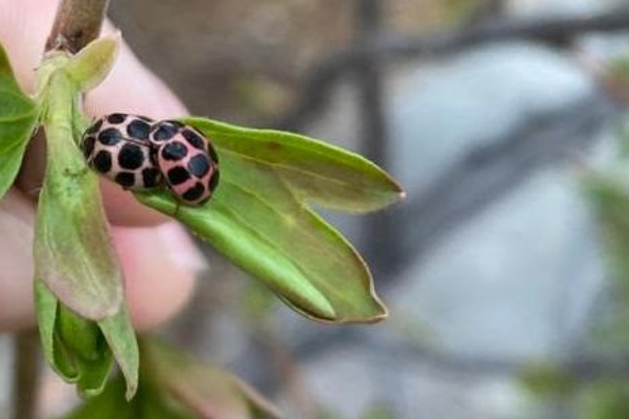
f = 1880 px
Question: In this picture, how far from the camera is the mating ladybug pair?
a: 14 centimeters
b: 6 centimeters
c: 3 centimeters
Answer: a

Question: What is the real-world size of the mating ladybug pair at its longest? No need to be exact.
Answer: 1 centimeter

